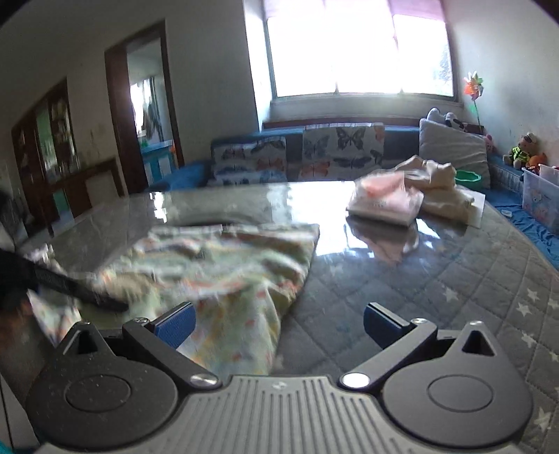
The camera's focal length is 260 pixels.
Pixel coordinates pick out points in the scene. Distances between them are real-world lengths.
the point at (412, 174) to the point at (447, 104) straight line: 2.48 m
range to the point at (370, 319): 0.12 m
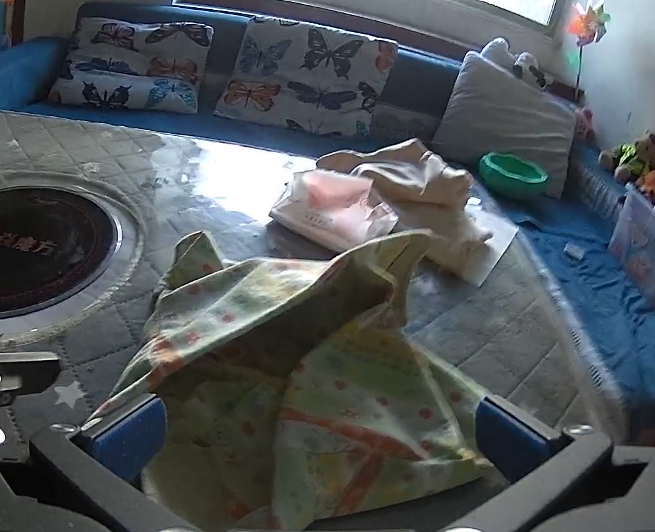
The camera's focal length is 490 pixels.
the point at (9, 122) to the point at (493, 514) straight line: 0.85 m
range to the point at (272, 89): 1.82 m
